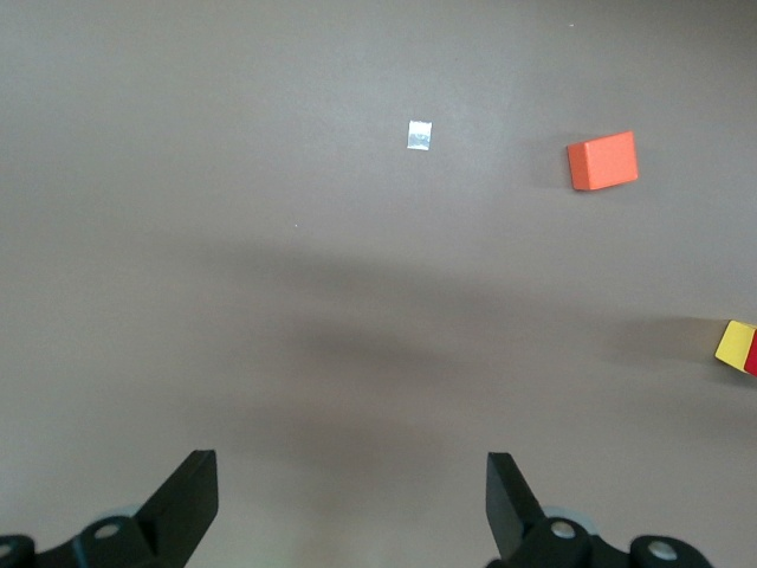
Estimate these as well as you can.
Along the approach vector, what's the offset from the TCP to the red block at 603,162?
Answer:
12.2 in
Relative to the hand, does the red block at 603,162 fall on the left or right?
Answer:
right
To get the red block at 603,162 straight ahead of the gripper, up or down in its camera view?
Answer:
up
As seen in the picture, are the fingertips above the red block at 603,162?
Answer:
no
